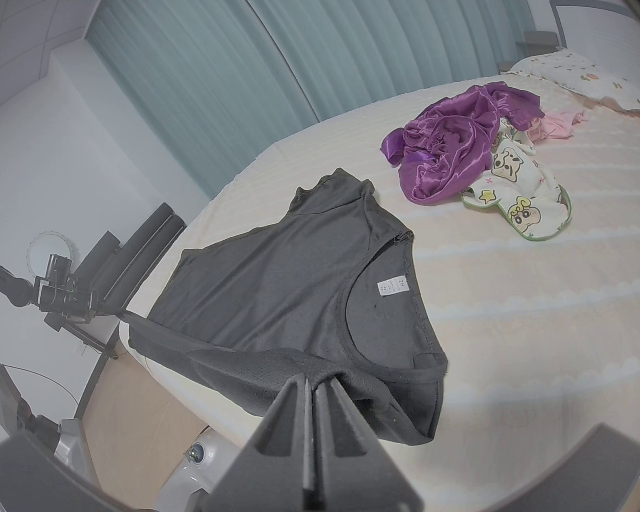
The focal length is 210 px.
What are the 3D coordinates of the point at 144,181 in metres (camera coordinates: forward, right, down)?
(1.746, -1.878, -0.842)

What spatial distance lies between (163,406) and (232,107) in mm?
2205

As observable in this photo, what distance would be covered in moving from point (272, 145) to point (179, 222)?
1.386 m

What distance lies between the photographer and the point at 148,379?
0.930 meters

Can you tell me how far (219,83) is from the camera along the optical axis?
4.395 feet

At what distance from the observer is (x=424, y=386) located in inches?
5.42

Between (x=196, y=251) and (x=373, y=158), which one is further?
(x=196, y=251)

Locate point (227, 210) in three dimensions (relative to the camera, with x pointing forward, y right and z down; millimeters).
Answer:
(705, -332, -166)

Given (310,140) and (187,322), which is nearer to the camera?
(187,322)

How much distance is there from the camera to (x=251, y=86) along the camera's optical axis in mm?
1334

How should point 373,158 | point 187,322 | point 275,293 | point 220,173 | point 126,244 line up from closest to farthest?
1. point 275,293
2. point 187,322
3. point 373,158
4. point 126,244
5. point 220,173

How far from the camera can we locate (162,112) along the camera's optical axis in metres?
1.601

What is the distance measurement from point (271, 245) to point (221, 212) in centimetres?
47.7

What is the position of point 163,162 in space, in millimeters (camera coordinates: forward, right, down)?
(1897, -1757, -1094)

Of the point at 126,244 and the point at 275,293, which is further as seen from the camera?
the point at 126,244

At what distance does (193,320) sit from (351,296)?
284mm

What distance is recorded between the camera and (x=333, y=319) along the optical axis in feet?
0.724

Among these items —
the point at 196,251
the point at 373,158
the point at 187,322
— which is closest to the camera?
the point at 187,322

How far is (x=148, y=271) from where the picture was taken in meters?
1.610

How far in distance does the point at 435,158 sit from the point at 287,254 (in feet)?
0.955

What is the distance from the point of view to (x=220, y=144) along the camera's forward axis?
1.813 metres

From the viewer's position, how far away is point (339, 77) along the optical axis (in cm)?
117.2

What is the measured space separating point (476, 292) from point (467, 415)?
0.112 m
